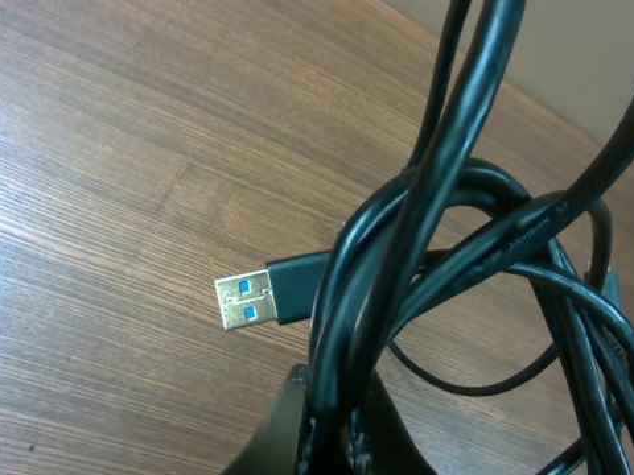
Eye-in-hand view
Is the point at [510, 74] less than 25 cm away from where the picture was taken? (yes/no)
No.

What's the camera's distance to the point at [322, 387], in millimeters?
80

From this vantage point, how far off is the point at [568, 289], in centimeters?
10.8

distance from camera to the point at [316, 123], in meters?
0.374

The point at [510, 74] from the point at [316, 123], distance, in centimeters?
27.8

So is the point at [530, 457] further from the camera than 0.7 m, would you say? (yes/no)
No.

